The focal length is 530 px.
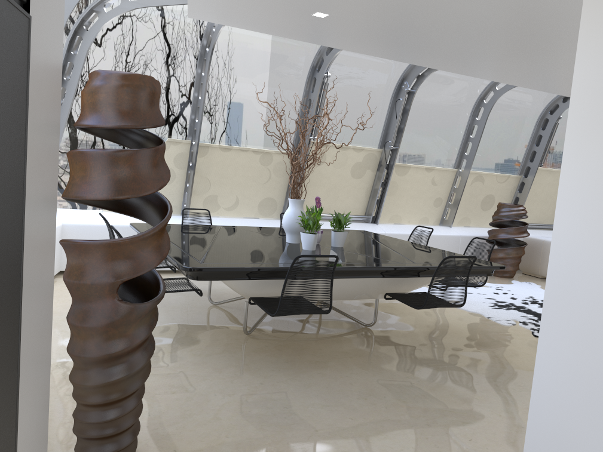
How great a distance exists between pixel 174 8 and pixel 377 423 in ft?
16.4

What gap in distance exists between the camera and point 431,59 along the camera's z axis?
20.4ft

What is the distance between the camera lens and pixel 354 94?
7743 millimetres

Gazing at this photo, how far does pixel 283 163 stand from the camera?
7661mm

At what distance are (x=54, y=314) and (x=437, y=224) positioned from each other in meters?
6.58

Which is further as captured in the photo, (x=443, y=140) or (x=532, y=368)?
(x=443, y=140)

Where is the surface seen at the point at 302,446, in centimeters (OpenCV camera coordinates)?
(1, 118, 284)

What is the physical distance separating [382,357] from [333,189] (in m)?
4.17

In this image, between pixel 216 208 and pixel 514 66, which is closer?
pixel 514 66

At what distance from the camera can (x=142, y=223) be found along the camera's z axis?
575 centimetres

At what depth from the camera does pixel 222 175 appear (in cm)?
736

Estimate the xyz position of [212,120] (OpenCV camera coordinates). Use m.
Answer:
(-1.18, -1.41, 7.05)

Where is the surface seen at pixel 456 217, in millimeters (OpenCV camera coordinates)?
(2775, -161, 9492)

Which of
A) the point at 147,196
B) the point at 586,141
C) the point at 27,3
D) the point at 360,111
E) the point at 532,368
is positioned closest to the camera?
the point at 27,3

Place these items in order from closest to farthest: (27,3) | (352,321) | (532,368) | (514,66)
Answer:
(27,3)
(532,368)
(352,321)
(514,66)

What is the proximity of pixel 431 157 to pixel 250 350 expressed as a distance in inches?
222

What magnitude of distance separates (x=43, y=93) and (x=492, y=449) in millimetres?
2848

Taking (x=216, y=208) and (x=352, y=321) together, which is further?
(x=216, y=208)

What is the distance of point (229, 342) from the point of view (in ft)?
14.5

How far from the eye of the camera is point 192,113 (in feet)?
22.6

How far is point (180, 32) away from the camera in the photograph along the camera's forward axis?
6.35 metres

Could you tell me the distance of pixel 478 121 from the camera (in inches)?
341

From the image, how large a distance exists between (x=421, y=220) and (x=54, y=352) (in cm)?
667
